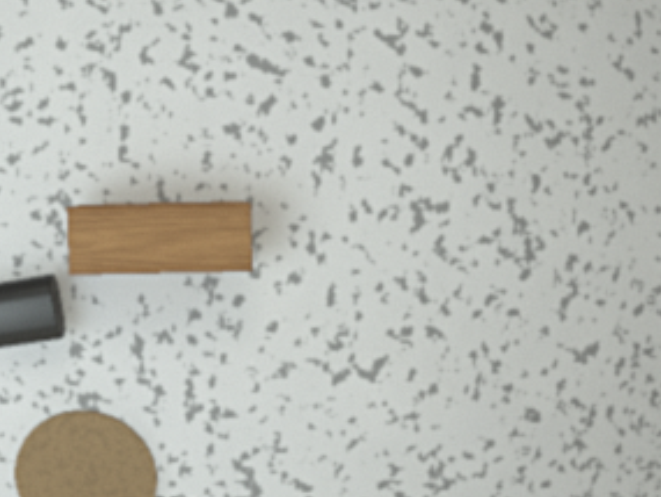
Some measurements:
Prompt: 51 cm — is the plug located at <19, 312> closer than that to the camera?
Response: yes

Prompt: 20 cm — is the block located at <161, 238> closer than that to the camera?
Response: no

Prompt: 20 cm — is the surface at <147, 254> closer than that to the camera?
Response: no

